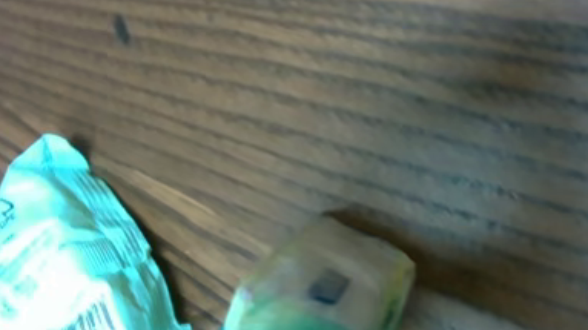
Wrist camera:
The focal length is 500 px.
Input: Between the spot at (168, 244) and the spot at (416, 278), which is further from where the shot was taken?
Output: the spot at (168, 244)
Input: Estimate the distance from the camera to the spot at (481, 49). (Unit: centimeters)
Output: 10.8 centimeters
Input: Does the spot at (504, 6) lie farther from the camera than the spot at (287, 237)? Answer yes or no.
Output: no
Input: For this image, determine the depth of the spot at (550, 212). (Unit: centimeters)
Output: 10.3 centimeters
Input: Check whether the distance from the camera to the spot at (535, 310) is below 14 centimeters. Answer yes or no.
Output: yes
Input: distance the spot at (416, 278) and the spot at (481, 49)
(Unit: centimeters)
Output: 5.3 centimeters
